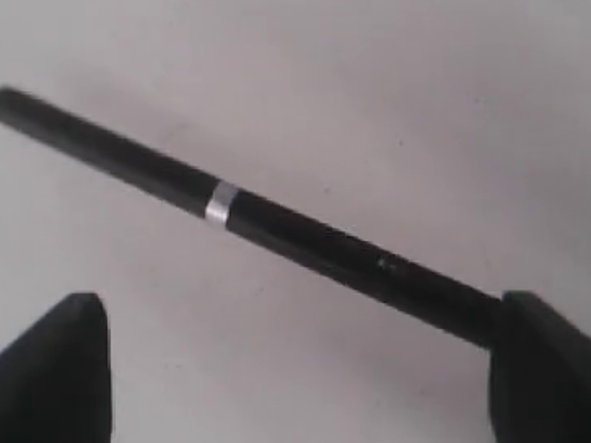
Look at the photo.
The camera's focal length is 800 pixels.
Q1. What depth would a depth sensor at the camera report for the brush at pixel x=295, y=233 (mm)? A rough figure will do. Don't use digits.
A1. One hundred seventy-one millimetres.

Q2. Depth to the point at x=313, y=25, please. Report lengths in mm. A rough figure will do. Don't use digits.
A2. Two hundred fifteen millimetres.

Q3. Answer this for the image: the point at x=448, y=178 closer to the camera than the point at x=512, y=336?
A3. No.

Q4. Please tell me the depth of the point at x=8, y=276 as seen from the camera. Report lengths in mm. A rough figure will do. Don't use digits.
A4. Two hundred ten millimetres.

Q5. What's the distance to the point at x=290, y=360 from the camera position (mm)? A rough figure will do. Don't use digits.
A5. Two hundred one millimetres.

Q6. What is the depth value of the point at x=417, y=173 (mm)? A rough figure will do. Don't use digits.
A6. Two hundred six millimetres.

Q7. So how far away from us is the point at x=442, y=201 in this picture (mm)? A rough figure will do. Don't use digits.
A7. Two hundred four millimetres.

